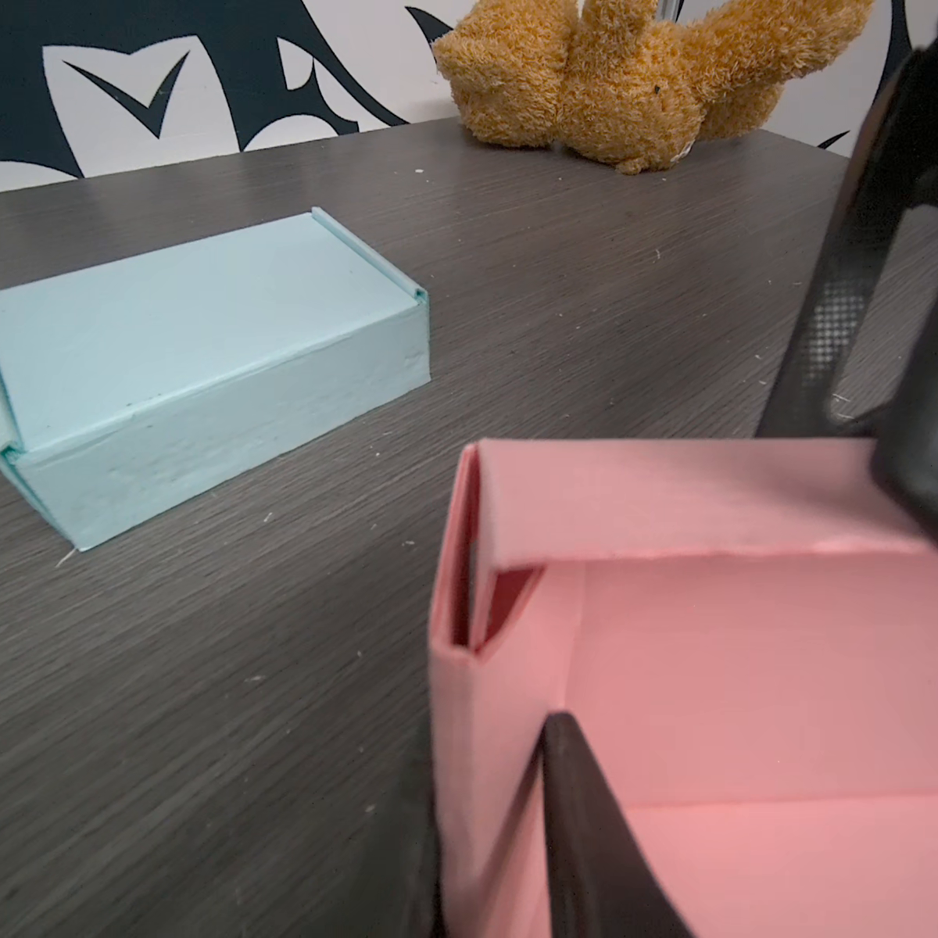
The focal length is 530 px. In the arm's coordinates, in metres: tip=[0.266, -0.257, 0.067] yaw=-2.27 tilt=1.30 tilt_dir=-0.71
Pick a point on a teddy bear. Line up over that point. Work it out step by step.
Teddy bear: at (633, 88)
Where the gripper would land: (477, 841)
Offset right in the image ~ 0.110 m
Offset up in the image ~ 0.433 m
Image right, in the arm's axes = (cos(yaw), sin(yaw)) = (cos(-2.27), sin(-2.27)) = (-0.644, -0.765)
Image up, in the arm's axes = (-sin(yaw), cos(yaw)) = (0.765, -0.644)
Move = offset right * image right + offset up * image up = 0.110 * (-0.644, -0.765) + 0.433 * (0.765, -0.644) = (0.260, -0.363) m
New position = tip + move = (0.266, -0.257) + (0.260, -0.363) = (0.526, -0.620) m
Length of the move = sqrt(0.260**2 + (-0.363)**2) = 0.447 m
Lined up already (within 0.02 m)? 0.447 >= 0.02, so no
